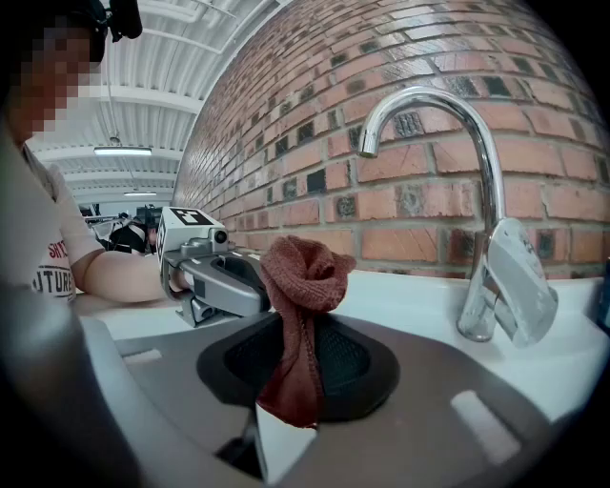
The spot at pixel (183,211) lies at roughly 0.176 m from the camera.
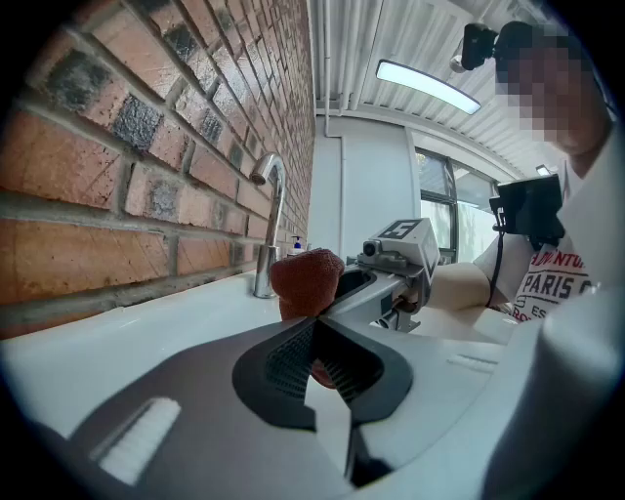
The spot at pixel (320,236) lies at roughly 1.454 m from the camera.
